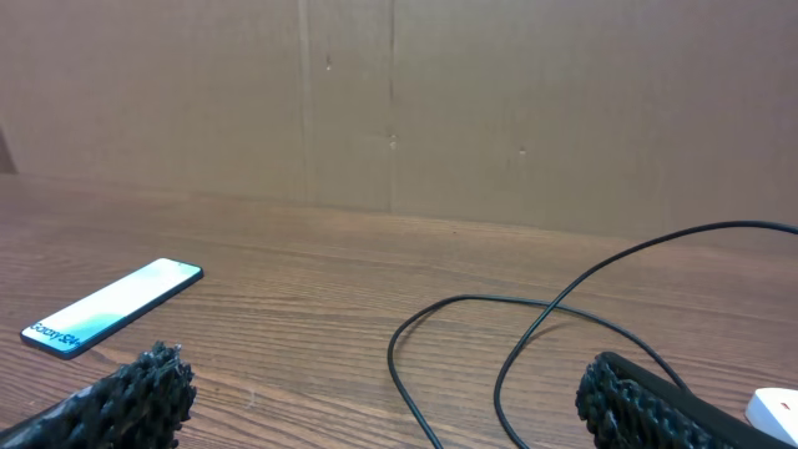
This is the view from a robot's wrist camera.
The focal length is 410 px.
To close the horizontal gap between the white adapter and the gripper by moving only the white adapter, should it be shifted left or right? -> left
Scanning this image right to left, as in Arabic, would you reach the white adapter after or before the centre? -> before
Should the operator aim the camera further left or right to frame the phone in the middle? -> left
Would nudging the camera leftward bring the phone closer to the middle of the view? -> yes
